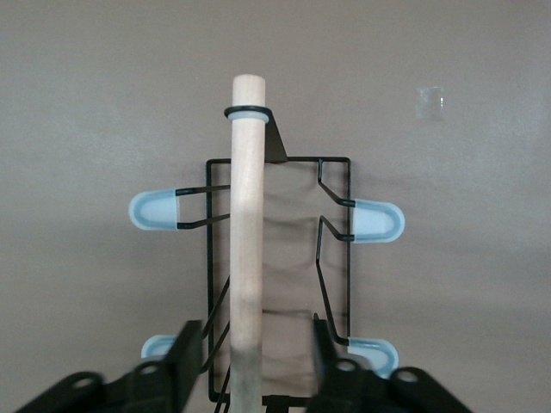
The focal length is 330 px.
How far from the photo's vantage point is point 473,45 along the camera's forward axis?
0.29 meters

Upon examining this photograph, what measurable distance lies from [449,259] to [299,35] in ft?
0.80

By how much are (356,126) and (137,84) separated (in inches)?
8.31

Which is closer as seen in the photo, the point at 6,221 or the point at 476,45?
the point at 476,45

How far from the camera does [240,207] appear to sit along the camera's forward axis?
13.5cm

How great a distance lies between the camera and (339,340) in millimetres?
296

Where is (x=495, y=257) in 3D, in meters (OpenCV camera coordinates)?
(0.194, 0.042, 0.296)

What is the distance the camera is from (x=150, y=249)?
32.1 centimetres

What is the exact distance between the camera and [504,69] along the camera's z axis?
29.0 centimetres

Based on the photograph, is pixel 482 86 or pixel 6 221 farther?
pixel 6 221

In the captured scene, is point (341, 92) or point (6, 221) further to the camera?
point (6, 221)

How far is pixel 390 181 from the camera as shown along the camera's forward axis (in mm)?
301

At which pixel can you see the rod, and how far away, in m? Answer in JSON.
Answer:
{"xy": [245, 241], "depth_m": 0.135}

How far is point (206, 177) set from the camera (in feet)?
1.03

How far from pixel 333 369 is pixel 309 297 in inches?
7.81

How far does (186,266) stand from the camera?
0.32 metres

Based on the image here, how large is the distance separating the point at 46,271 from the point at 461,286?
398mm

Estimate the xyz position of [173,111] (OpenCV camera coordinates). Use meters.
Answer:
(-0.099, -0.094, 0.315)
